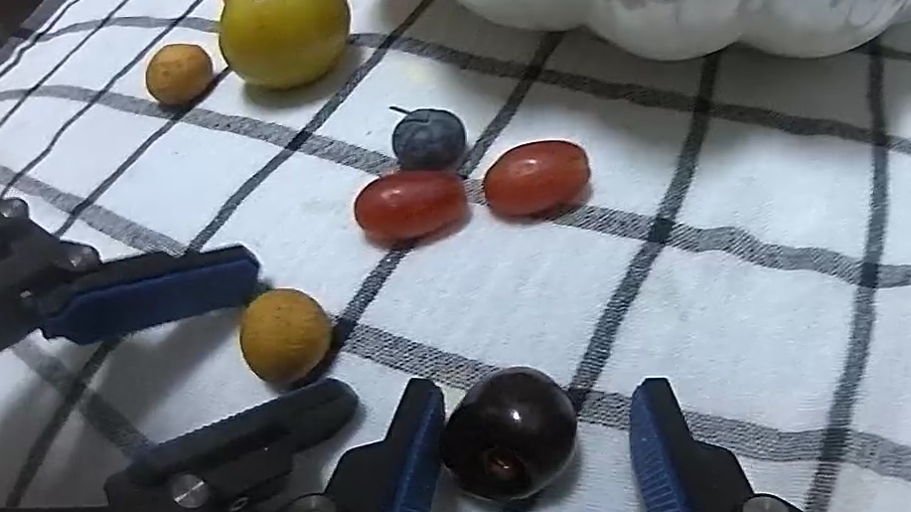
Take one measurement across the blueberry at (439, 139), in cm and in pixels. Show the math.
Actual size ≈ 2.2 cm
Edge pixels: (392, 139), (466, 139)
Size in the image = 466 - 392 = 74 px
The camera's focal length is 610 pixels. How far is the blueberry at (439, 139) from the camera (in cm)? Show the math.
Distance from the camera = focal length · actual size / size in the image = 610 · 2.2 / 74 = 18.1 cm
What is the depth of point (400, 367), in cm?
14.3
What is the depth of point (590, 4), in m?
0.155
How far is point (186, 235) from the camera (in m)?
0.172
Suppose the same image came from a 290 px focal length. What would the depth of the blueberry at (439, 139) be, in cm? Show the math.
Distance from the camera = focal length · actual size / size in the image = 290 · 2.2 / 74 = 8.6 cm
